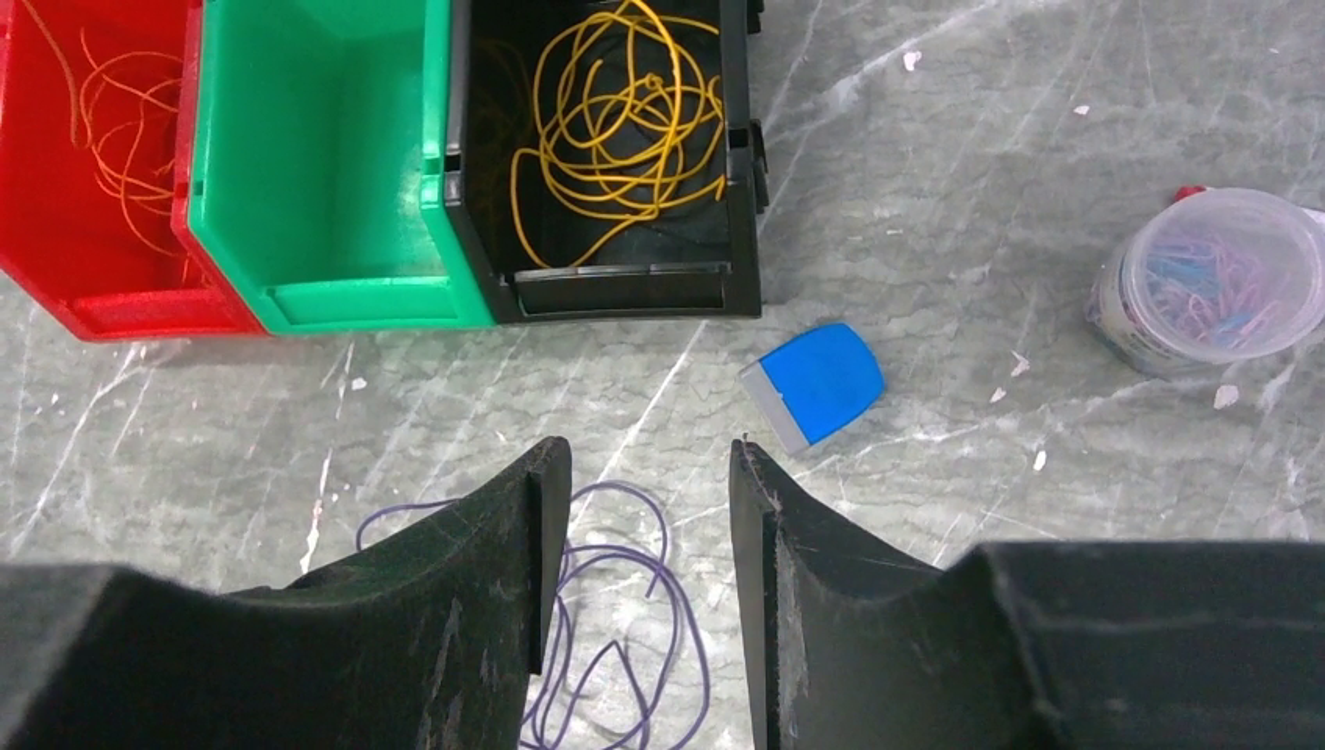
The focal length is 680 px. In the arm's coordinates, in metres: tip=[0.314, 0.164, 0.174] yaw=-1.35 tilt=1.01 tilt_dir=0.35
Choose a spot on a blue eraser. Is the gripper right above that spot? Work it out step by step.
Blue eraser: at (811, 382)
Where the gripper would land: (740, 457)
Gap right in the picture ≈ 0.034 m
Gap up in the picture ≈ 0.031 m
Picture right, in the arm's axes = (cos(yaw), sin(yaw)) = (cos(-1.35), sin(-1.35)) = (0.219, -0.976)
Picture up, in the arm's axes = (-sin(yaw), cos(yaw)) = (0.976, 0.219)
Move = gap right * picture right + gap up * picture up = 0.034 * (0.219, -0.976) + 0.031 * (0.976, 0.219) = (0.038, -0.026) m
New position = tip + move = (0.314, 0.164) + (0.038, -0.026) = (0.352, 0.138) m
Length of the move = sqrt(0.038^2 + (-0.026)^2) = 0.046 m
Lined up (within 0.02 m)? 0.046 >= 0.02, so no
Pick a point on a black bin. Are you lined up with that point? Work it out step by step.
Black bin: at (674, 269)
Where the gripper would land: (740, 457)
Gap right in the picture ≈ -0.020 m
Gap up in the picture ≈ 0.076 m
Picture right, in the arm's axes = (cos(yaw), sin(yaw)) = (cos(-1.35), sin(-1.35)) = (0.219, -0.976)
Picture up, in the arm's axes = (-sin(yaw), cos(yaw)) = (0.976, 0.219)
Move = gap right * picture right + gap up * picture up = -0.020 * (0.219, -0.976) + 0.076 * (0.976, 0.219) = (0.070, 0.036) m
New position = tip + move = (0.314, 0.164) + (0.070, 0.036) = (0.384, 0.200) m
Length of the move = sqrt(0.070^2 + 0.036^2) = 0.079 m
Lined up (within 0.02 m)? 0.079 >= 0.02, so no
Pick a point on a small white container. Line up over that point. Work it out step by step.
Small white container: at (1207, 296)
Where the gripper would land: (740, 457)
Gap right in the picture ≈ 0.169 m
Gap up in the picture ≈ 0.054 m
Picture right, in the arm's axes = (cos(yaw), sin(yaw)) = (cos(-1.35), sin(-1.35)) = (0.219, -0.976)
Picture up, in the arm's axes = (-sin(yaw), cos(yaw)) = (0.976, 0.219)
Move = gap right * picture right + gap up * picture up = 0.169 * (0.219, -0.976) + 0.054 * (0.976, 0.219) = (0.090, -0.153) m
New position = tip + move = (0.314, 0.164) + (0.090, -0.153) = (0.404, 0.011) m
Length of the move = sqrt(0.090^2 + (-0.153)^2) = 0.178 m
Lined up already (within 0.02 m)? 0.178 >= 0.02, so no
